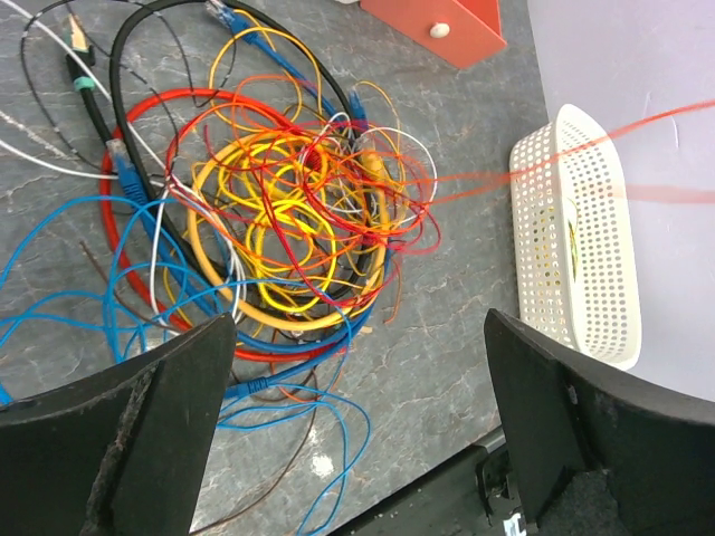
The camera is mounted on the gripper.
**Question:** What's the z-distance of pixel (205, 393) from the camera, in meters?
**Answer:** 0.121 meters

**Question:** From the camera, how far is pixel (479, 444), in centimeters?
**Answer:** 49.4 centimeters

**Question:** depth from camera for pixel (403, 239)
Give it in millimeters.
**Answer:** 452 millimeters

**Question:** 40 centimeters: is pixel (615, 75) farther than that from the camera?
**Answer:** Yes

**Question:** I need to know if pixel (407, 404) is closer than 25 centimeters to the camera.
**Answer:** No

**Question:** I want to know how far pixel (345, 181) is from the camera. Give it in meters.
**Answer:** 0.396 meters

